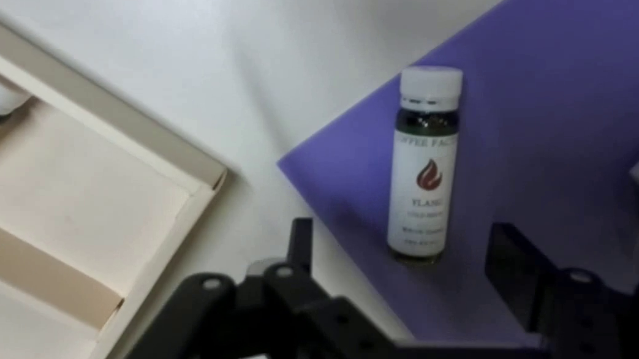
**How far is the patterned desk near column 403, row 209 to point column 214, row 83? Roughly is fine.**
I'd need a view that shows the patterned desk, and this one doesn't.

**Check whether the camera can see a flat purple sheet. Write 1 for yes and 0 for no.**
1

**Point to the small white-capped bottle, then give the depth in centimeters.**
column 424, row 184, 18 cm

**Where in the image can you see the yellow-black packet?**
I can't spot any yellow-black packet.

